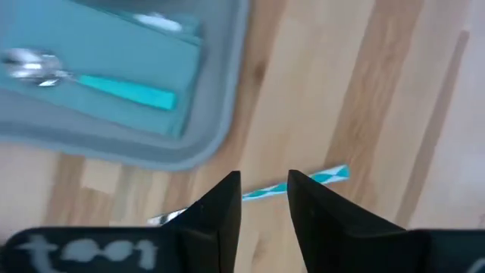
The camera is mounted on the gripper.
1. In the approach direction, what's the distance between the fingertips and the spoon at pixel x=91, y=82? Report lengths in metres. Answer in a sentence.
Ignoring sideways offset, the spoon at pixel x=91, y=82 is ahead of the fingertips along the approach axis by 0.170 m.
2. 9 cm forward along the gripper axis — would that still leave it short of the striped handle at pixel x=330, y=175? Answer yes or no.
yes
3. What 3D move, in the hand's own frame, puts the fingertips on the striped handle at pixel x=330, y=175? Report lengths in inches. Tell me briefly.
It's 3.2 in right, 2.8 in down and 5.4 in forward.
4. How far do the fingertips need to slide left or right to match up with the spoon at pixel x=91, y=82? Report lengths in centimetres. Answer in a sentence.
I need to move sideways to line up with the spoon at pixel x=91, y=82, and the move is 17.6 cm left.
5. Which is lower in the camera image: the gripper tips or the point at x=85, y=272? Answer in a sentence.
The point at x=85, y=272 is lower in the camera image.
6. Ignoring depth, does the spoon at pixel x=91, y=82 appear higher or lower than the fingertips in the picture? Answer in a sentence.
In the picture, the spoon at pixel x=91, y=82 appears higher than the fingertips.
